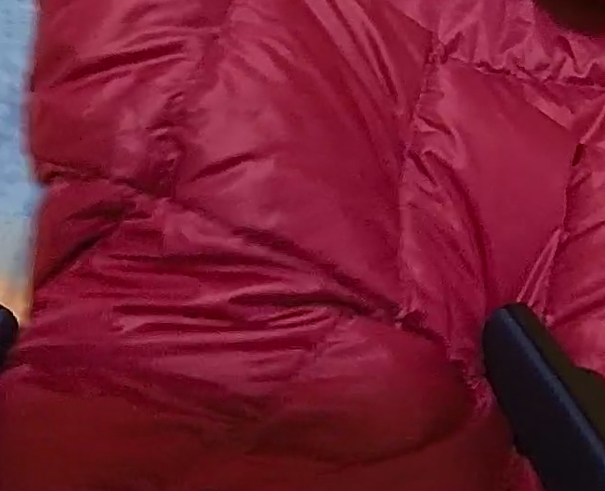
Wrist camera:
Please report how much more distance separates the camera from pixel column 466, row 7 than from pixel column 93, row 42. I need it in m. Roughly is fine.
Roughly 0.04 m

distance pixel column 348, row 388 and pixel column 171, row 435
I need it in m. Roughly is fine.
Roughly 0.03 m

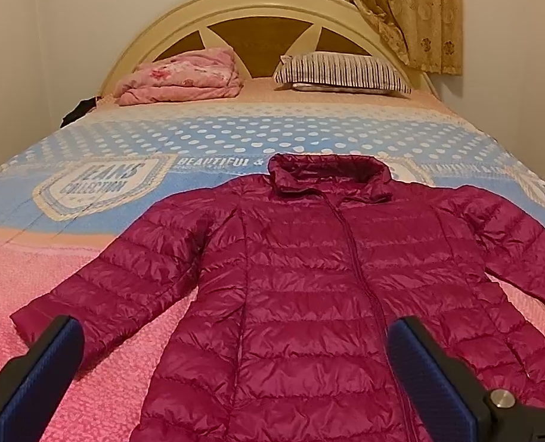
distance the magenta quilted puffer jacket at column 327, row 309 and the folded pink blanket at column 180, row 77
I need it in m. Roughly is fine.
Roughly 1.36 m

